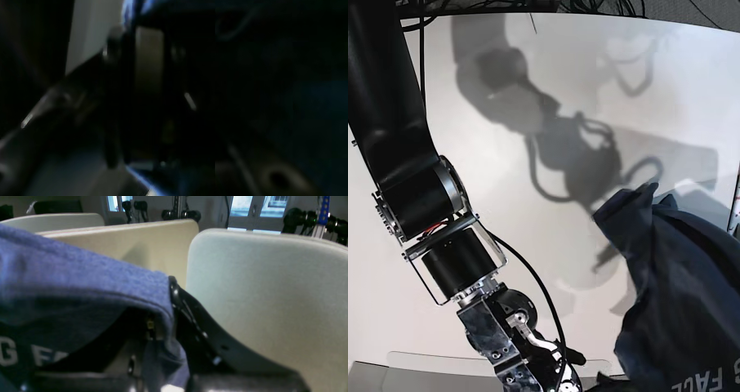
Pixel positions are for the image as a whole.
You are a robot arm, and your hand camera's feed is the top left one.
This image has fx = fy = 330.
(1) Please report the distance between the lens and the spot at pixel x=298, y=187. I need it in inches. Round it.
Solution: Close to 3 in.
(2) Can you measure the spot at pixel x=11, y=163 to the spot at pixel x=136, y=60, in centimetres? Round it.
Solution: My estimate is 5 cm.
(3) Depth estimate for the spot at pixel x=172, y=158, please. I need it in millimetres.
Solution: It's roughly 104 mm from the lens.
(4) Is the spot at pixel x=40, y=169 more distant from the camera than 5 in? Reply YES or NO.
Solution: NO
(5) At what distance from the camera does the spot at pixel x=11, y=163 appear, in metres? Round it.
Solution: Close to 0.06 m.
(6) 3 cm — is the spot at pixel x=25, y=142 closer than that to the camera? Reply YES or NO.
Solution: NO
